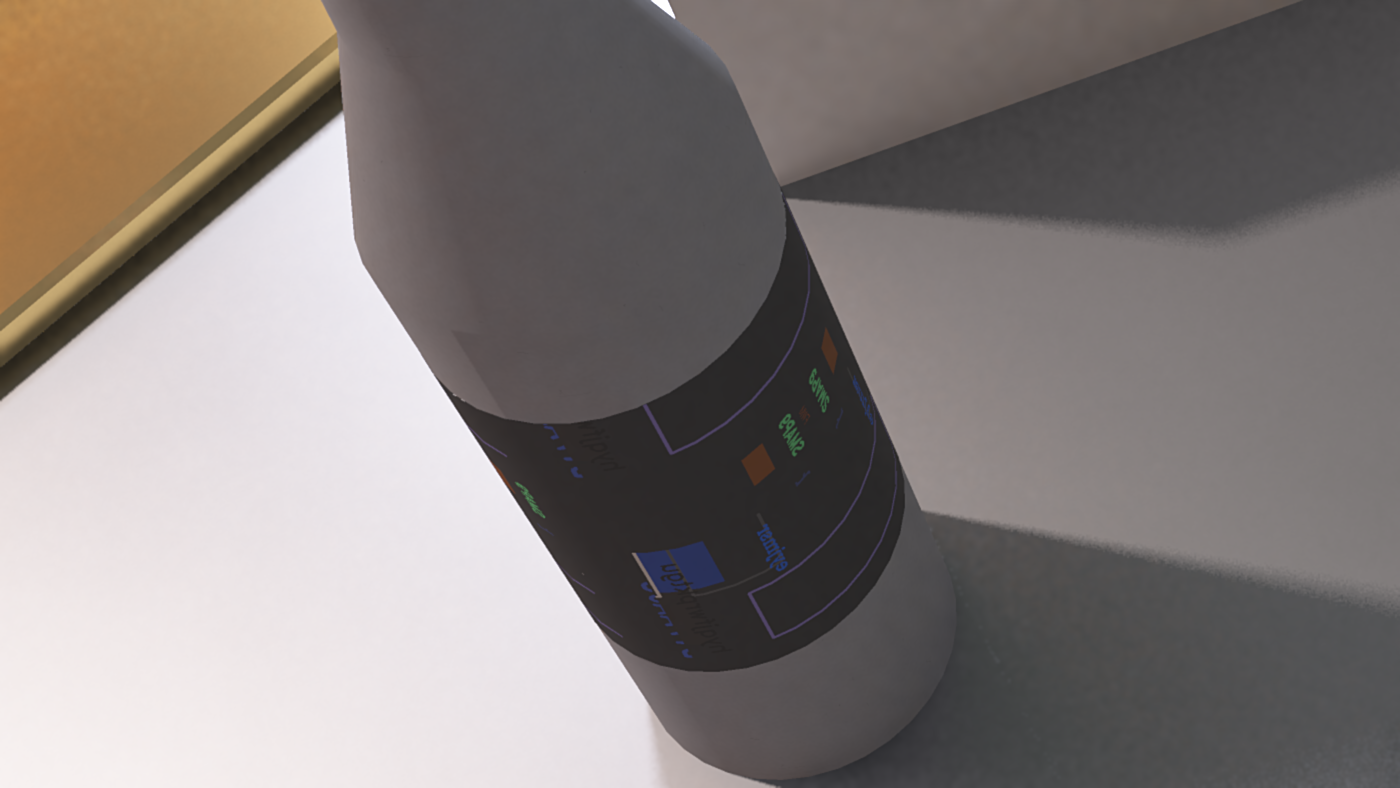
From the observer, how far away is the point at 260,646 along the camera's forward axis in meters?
0.544

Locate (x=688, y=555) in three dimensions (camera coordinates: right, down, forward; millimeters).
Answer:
(-2, 25, 431)

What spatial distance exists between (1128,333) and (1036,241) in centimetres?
3.0

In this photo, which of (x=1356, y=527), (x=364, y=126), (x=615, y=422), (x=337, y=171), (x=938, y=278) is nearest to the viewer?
(x=364, y=126)

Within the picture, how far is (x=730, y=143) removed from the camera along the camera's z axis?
0.390 meters

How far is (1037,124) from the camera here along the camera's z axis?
560 mm

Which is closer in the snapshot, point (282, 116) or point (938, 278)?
point (938, 278)

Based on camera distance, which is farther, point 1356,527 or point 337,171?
point 337,171

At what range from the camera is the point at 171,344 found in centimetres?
59.7

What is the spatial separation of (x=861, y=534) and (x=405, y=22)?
136 millimetres

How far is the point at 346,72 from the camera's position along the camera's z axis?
374mm

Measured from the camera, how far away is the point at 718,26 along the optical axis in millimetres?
533

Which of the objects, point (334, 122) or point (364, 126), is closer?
point (364, 126)

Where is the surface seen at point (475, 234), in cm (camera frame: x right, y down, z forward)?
(-3.1, -2.2, 37.6)

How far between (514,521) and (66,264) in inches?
5.15

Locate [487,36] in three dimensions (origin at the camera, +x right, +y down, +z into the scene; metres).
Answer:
(-0.028, -0.046, 0.359)

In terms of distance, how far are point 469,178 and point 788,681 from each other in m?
0.130

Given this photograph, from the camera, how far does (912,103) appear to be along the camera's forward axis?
560 mm

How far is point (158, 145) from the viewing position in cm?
61.7

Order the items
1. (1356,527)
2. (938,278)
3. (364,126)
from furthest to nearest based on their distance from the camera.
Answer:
(938,278) → (1356,527) → (364,126)

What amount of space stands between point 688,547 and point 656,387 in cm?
4.0

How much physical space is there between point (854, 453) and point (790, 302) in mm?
40

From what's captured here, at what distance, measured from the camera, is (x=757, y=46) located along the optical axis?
21.22 inches
